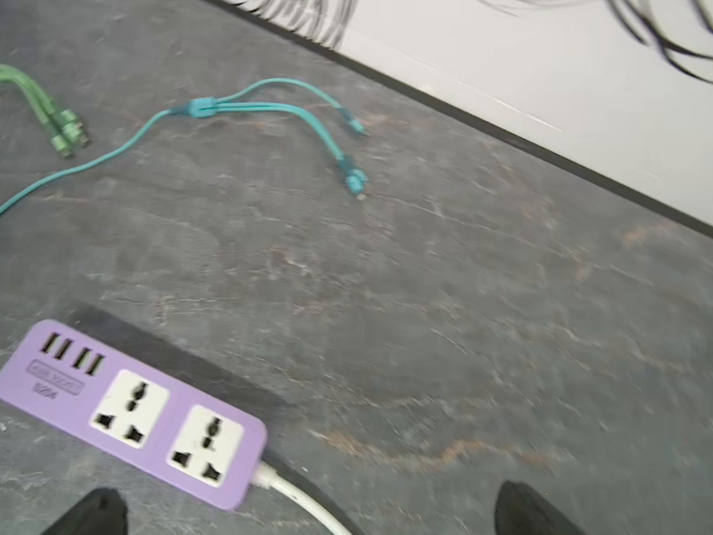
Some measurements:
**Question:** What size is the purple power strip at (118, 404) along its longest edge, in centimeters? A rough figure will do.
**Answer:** 16 centimeters

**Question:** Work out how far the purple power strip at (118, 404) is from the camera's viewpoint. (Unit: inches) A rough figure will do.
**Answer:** 9 inches

